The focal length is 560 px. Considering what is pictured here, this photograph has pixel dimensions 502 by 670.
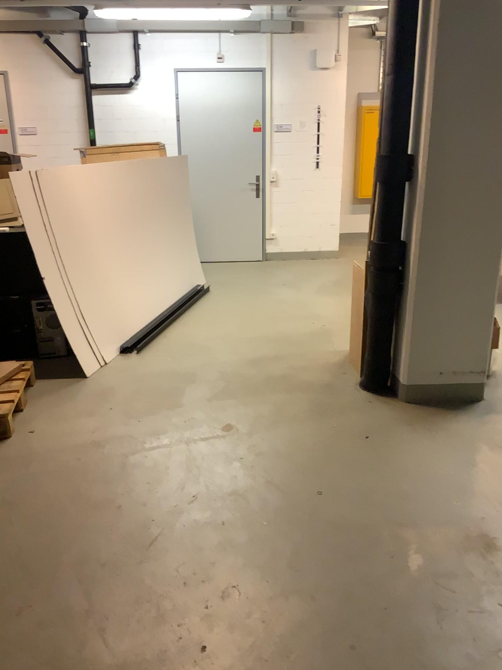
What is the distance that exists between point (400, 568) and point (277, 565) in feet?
1.49

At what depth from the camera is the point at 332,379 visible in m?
3.73

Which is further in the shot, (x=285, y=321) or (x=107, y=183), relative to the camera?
(x=285, y=321)

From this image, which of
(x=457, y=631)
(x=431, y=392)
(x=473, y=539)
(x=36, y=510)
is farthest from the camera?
(x=431, y=392)

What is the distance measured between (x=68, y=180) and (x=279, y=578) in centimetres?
315

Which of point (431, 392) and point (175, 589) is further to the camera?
point (431, 392)

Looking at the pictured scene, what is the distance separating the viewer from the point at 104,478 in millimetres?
2645

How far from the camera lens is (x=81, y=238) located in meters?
4.11

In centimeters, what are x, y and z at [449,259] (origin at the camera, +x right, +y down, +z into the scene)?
(111, -38, 311)

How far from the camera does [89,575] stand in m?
2.06

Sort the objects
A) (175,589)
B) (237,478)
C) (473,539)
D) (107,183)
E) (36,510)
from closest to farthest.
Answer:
(175,589) < (473,539) < (36,510) < (237,478) < (107,183)

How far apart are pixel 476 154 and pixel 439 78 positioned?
440 millimetres

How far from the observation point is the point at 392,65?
2.85 meters

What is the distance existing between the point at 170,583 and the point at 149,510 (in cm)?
45

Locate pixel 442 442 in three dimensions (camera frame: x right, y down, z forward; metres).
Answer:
(1.00, 0.60, 2.92)

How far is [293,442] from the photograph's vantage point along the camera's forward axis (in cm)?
294

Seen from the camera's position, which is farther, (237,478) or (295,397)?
(295,397)

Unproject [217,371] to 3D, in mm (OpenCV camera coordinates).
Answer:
(-227, 304, 3852)

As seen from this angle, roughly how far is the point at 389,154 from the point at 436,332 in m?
1.05

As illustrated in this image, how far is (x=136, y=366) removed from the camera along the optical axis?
3.97 meters

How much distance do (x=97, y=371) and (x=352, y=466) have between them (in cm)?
199

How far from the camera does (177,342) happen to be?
174 inches

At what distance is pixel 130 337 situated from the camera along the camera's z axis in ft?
14.6
